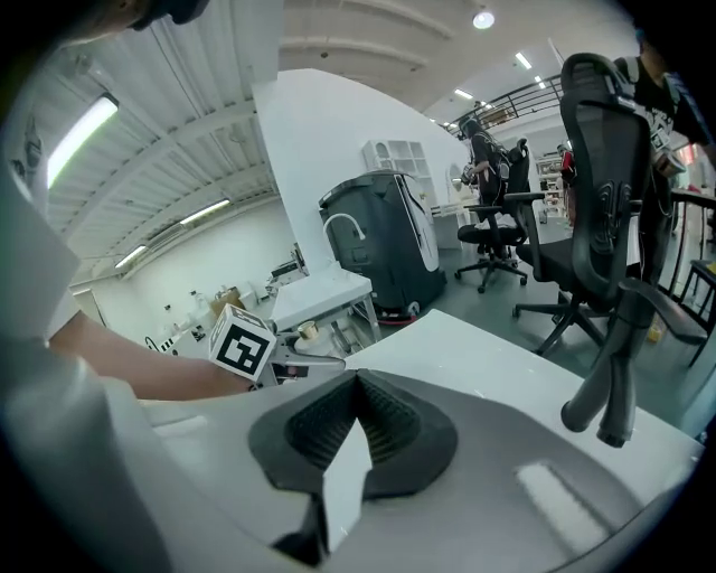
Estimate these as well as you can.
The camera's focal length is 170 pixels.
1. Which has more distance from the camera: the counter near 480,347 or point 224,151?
point 224,151
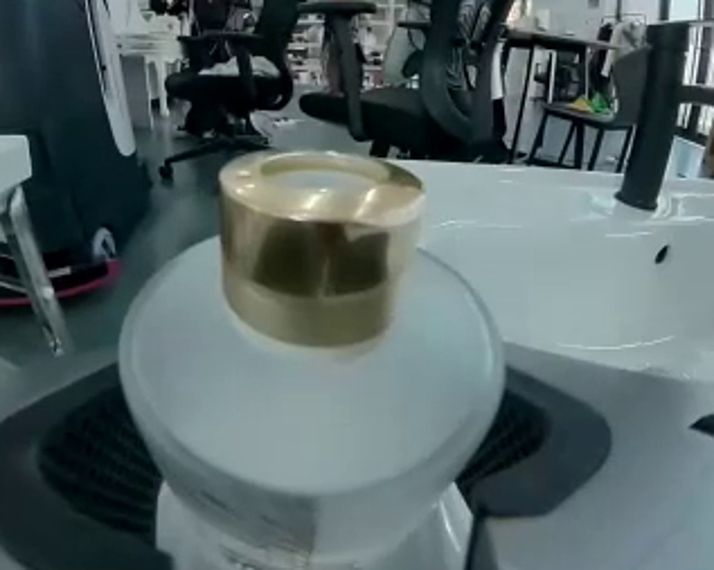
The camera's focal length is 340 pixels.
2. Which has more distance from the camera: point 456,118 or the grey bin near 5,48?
point 456,118
